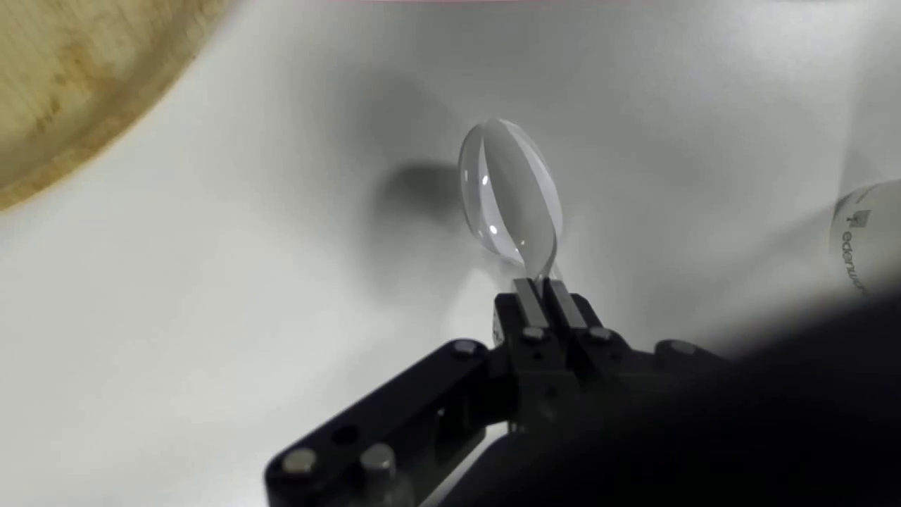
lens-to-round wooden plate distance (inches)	6
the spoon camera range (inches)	7
